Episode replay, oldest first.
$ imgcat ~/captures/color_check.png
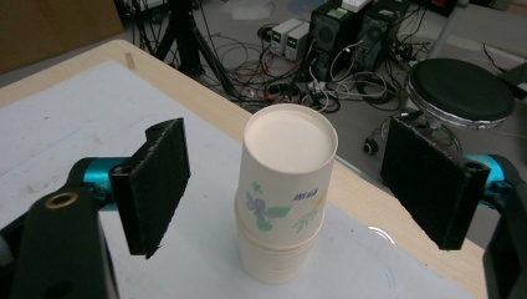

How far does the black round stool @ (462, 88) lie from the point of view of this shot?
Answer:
about 33.4 inches
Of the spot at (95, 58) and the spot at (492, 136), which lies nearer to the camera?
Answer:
the spot at (95, 58)
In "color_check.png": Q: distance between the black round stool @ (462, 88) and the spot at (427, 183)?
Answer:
about 38.6 inches
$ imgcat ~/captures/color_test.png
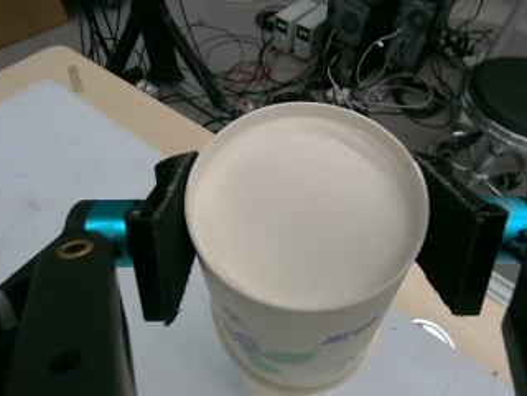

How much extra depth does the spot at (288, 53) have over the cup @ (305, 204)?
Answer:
about 60.5 inches
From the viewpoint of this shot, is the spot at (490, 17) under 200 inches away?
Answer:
yes
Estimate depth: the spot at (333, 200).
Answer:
about 3.5 inches
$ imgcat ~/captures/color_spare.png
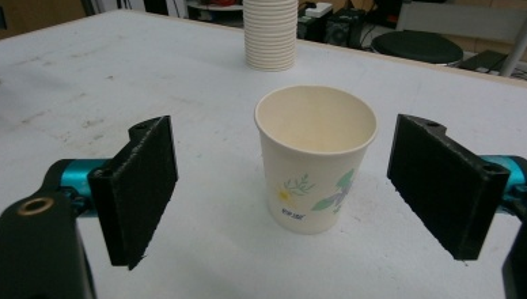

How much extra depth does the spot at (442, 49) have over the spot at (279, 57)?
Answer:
about 25.4 inches
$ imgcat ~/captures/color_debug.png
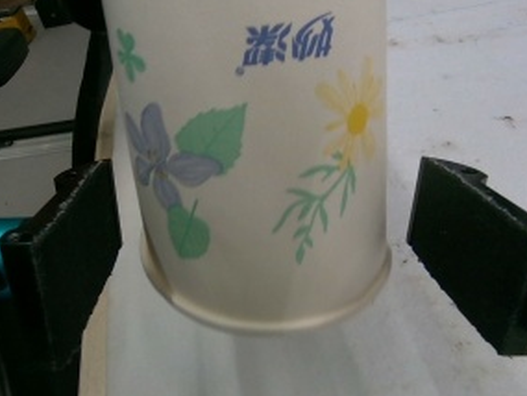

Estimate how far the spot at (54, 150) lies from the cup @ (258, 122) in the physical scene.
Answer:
about 55.0 inches
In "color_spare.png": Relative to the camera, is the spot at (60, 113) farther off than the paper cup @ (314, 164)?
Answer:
yes
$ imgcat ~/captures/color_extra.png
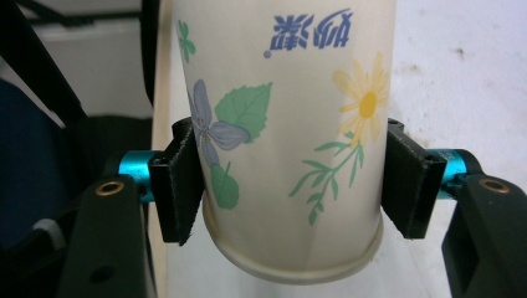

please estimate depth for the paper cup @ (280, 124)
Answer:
about 2.6 inches
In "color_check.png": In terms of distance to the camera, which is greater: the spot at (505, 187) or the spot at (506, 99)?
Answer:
the spot at (506, 99)
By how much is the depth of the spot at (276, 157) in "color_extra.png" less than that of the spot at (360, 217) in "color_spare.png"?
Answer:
5.6 inches
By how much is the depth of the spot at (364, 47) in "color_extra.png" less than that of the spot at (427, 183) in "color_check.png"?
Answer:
0.9 inches
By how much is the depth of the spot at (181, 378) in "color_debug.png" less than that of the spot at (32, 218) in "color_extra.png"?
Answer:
1.6 inches
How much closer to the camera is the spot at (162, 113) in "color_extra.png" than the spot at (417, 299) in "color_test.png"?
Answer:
4.6 inches
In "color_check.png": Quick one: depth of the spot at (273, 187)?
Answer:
about 6.3 inches
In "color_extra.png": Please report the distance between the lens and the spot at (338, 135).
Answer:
about 2.7 inches
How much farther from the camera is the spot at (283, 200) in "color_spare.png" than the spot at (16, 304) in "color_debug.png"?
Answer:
4.6 inches
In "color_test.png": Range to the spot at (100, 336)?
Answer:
about 2.0 inches
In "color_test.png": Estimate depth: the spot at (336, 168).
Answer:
about 3.7 inches
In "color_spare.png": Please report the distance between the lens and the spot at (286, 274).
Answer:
about 7.1 inches
